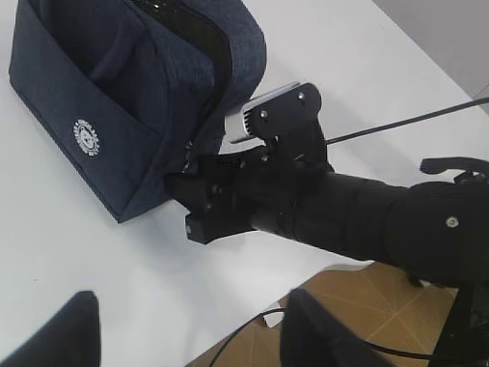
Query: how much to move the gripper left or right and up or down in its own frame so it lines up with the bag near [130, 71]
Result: left: 1.7 inches, up: 1.3 inches
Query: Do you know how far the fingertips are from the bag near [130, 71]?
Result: approx. 10.6 inches
